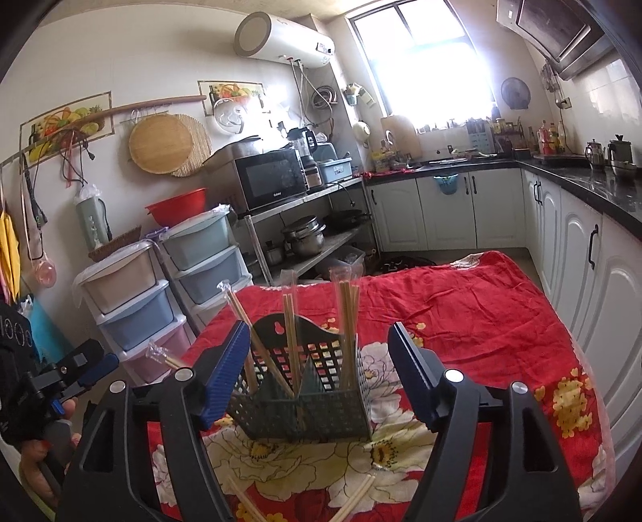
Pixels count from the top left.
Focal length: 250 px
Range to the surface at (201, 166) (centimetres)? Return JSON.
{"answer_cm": 118.2}
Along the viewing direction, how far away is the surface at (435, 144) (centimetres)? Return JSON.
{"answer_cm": 187.4}
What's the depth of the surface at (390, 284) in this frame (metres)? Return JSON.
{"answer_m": 0.548}
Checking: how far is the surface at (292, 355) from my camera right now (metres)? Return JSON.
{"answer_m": 0.261}
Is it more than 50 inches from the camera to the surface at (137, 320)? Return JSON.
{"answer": false}
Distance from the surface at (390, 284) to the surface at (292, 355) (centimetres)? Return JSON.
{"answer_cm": 35.0}
